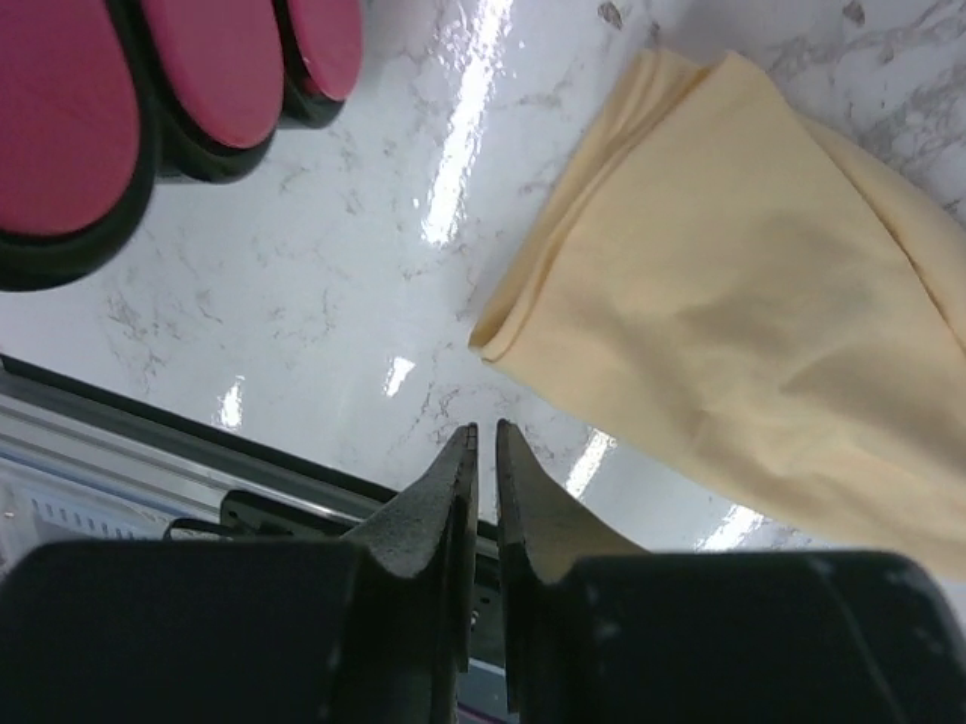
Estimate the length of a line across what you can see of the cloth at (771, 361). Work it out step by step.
Actual size: about 16.3 cm
Endpoints: (702, 481), (884, 166)
Size in the image = sqrt((884 - 702)^2 + (481 - 166)^2) = 364 px
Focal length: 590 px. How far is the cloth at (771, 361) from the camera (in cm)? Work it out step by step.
Depth = focal length * actual size / size in the image = 590 * 16.3 / 364 = 26.4 cm
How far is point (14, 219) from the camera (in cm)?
9.7
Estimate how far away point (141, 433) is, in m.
0.383
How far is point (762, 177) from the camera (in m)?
0.225
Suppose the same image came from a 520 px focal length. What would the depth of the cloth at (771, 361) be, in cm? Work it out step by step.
Depth = focal length * actual size / size in the image = 520 * 16.3 / 364 = 23.3 cm
